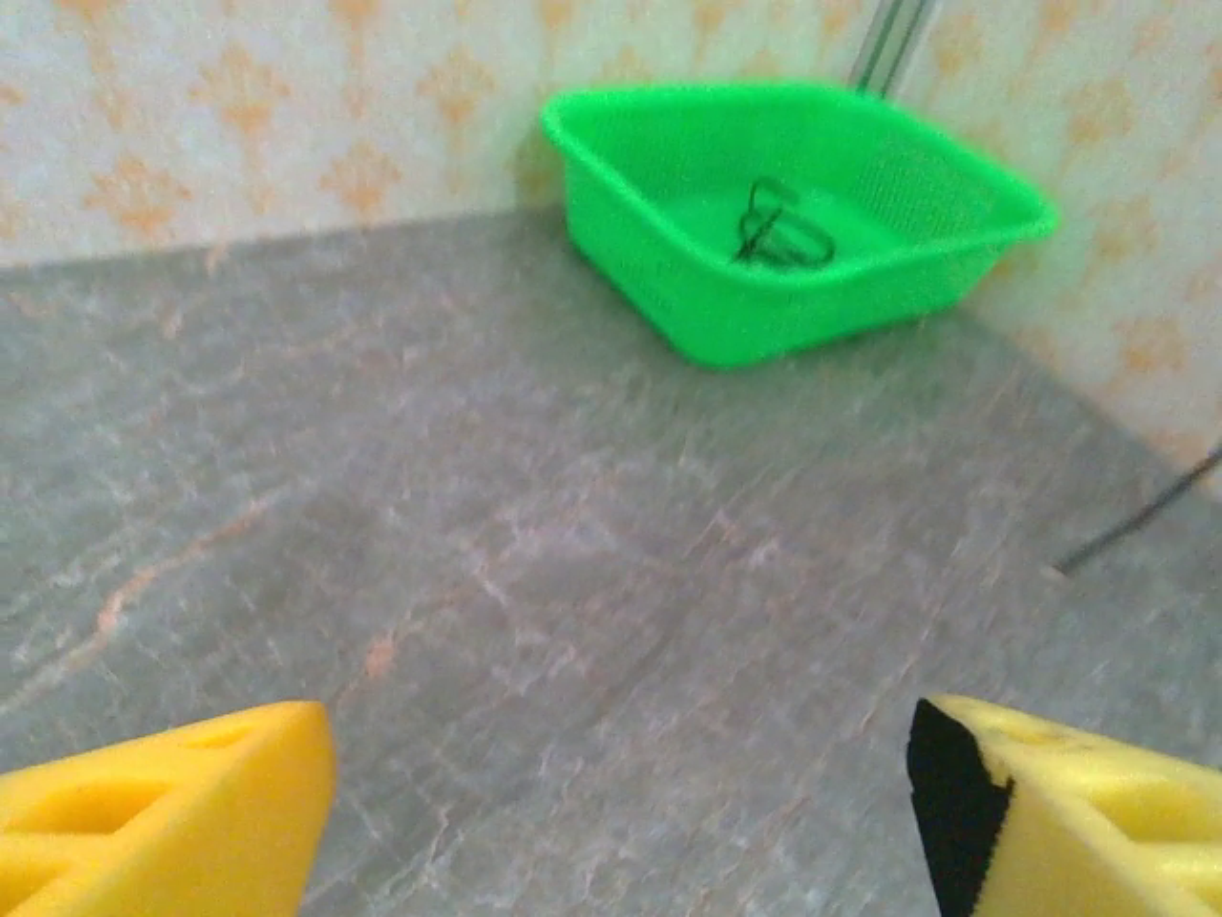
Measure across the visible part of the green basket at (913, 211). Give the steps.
True size ≈ 37.4 cm
Edge pixels: (569, 230), (1053, 215)
Apparent size = √((1053 - 569)² + (230 - 215)²) = 484 px
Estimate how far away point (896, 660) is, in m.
0.375
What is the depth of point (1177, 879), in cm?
5.5
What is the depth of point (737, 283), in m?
0.430
